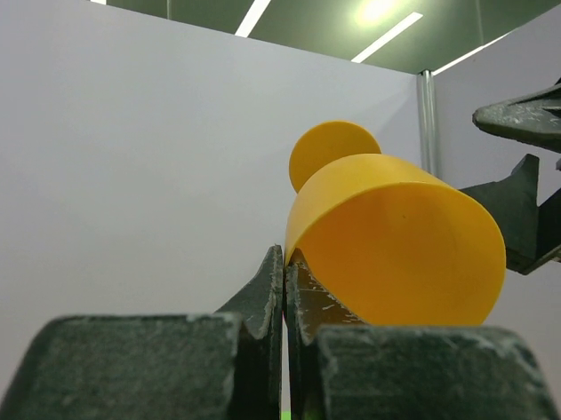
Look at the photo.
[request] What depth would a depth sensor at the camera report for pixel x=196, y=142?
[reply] 67.4 centimetres
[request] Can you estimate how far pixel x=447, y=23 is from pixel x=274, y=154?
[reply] 207.5 centimetres
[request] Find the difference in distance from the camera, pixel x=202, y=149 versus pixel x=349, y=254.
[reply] 48.7 centimetres
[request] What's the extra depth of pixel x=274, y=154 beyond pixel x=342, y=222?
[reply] 55.1 centimetres
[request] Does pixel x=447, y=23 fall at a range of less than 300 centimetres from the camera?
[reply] Yes
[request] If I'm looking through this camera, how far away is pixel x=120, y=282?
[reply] 59.7 centimetres
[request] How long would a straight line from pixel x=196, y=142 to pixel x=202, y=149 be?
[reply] 1.8 centimetres
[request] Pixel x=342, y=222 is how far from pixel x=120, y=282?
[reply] 52.2 centimetres
